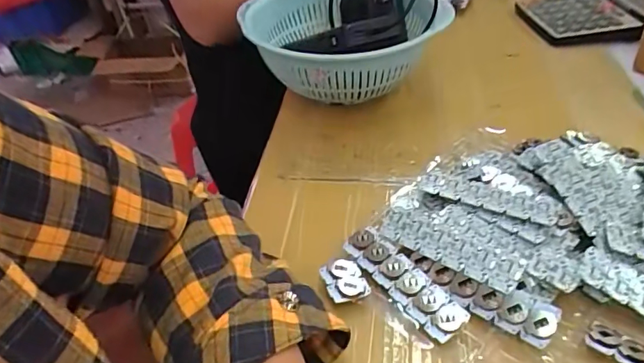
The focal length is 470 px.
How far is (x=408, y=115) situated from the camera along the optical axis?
2.003 ft

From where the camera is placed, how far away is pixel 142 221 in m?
0.278

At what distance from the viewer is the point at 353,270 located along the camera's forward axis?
1.167ft

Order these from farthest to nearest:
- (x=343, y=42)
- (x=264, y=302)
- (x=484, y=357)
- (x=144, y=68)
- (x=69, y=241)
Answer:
1. (x=144, y=68)
2. (x=343, y=42)
3. (x=484, y=357)
4. (x=264, y=302)
5. (x=69, y=241)

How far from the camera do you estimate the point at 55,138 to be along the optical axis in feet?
0.801

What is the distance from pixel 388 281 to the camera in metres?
0.346

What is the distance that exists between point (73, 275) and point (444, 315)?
230 mm

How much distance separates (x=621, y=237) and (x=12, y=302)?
372mm

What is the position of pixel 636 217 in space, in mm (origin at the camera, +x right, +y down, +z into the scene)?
(239, 27, 350)

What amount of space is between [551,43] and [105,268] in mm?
606

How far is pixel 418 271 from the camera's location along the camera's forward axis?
346 mm

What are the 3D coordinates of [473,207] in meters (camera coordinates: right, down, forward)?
(0.123, 0.021, 0.377)

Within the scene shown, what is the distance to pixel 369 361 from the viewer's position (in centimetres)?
31.7

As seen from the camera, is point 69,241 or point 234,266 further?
point 234,266

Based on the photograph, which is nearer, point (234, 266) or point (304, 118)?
point (234, 266)

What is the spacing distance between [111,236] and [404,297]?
0.197 meters

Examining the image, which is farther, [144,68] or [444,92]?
[144,68]

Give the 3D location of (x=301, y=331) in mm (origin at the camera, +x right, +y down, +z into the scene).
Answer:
(-11, 84, 265)

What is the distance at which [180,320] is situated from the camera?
0.278 meters

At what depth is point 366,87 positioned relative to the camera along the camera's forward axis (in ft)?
1.645

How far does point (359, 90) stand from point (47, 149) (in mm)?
329

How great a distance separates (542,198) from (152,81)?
5.933 feet

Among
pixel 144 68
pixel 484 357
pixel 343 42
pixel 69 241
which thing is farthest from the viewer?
pixel 144 68
